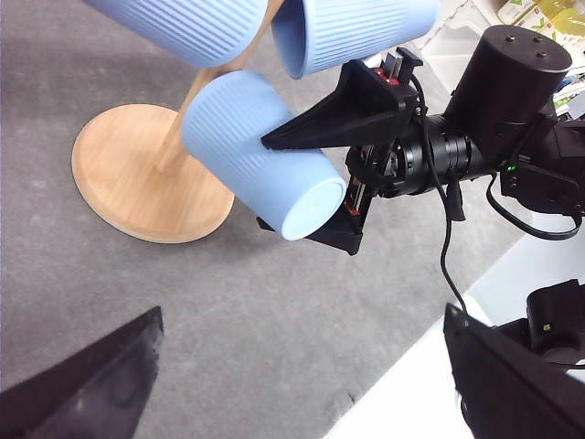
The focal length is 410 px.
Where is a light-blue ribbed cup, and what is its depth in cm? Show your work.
Position in the image: (293, 189)
Edge pixels: (202, 90), (329, 217)
Size in the image = sqrt((329 - 202)**2 + (217 - 90)**2) = 180 px
Actual size ~ 11.8 cm
Distance = focal length * actual size / size in the image = 410 * 11.8 / 180 = 26.9 cm
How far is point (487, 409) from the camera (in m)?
0.101
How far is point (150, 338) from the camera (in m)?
0.112
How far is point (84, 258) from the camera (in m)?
0.335
